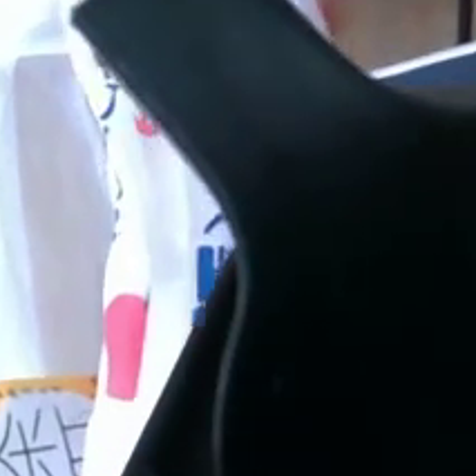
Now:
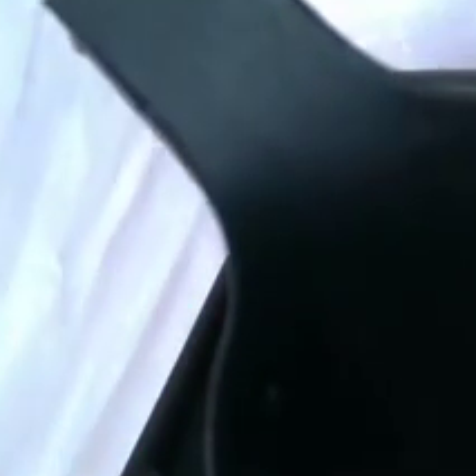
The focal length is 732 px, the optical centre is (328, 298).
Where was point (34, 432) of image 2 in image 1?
out of view
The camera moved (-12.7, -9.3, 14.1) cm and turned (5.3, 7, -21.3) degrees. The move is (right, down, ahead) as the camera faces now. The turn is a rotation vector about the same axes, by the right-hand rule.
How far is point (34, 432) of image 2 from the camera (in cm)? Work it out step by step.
In image 1: out of view, so can't triangulate
Depth by eye ≈ 11.9 cm
